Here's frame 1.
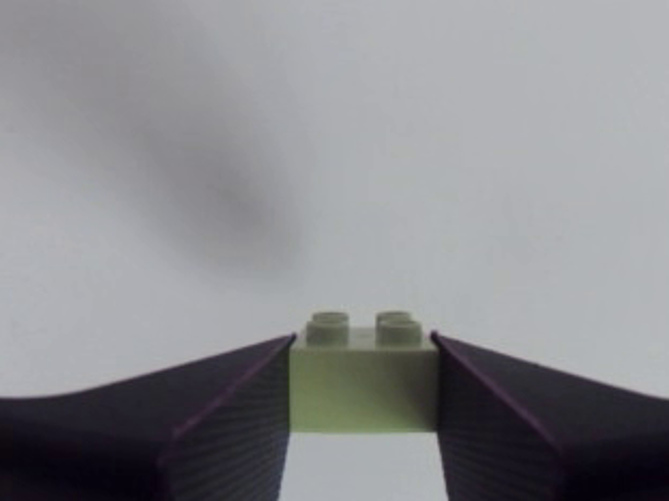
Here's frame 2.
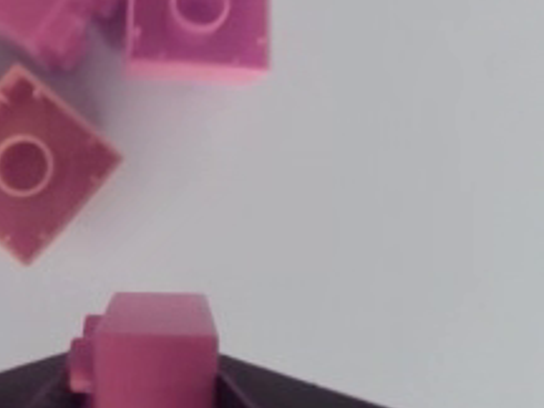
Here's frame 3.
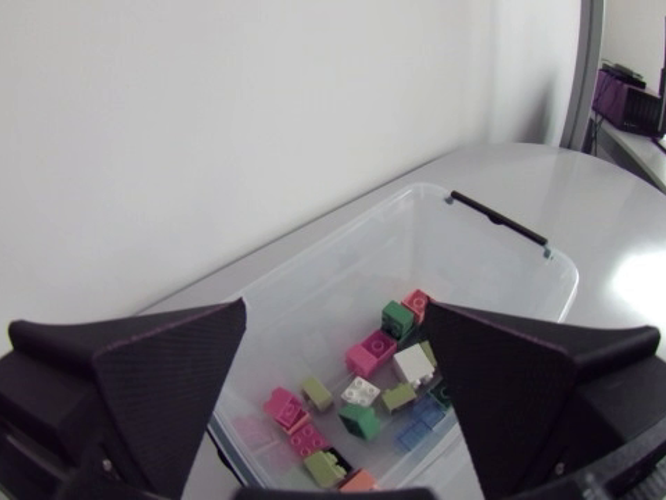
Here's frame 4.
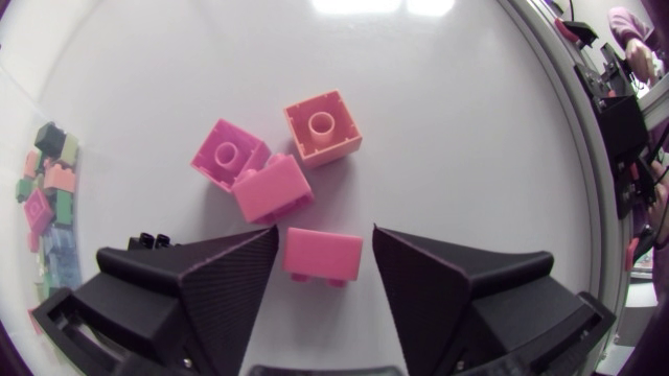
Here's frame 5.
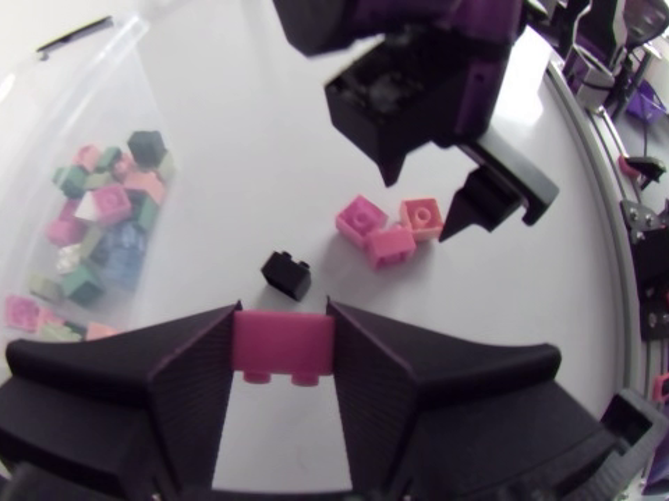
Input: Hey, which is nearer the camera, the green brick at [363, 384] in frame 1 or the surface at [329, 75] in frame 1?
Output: the green brick at [363, 384] in frame 1
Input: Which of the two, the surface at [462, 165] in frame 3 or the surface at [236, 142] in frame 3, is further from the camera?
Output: the surface at [462, 165] in frame 3
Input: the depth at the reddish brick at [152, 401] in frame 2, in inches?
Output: 3.3 inches
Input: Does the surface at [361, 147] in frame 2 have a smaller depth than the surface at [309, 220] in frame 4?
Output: no
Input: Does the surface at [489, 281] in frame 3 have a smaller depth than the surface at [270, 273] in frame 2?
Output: no
